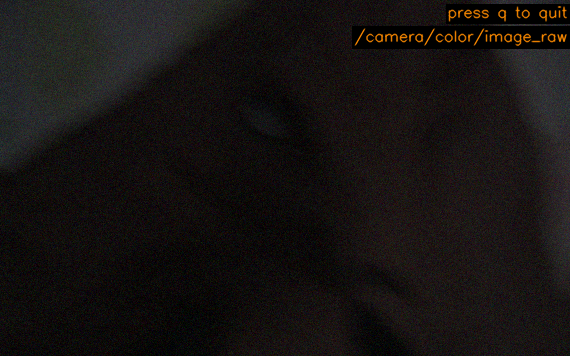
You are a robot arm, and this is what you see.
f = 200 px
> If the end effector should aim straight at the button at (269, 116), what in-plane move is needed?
Left: 0.3cm, up: 7.6cm.
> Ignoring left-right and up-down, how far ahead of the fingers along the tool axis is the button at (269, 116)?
About 3.3cm.
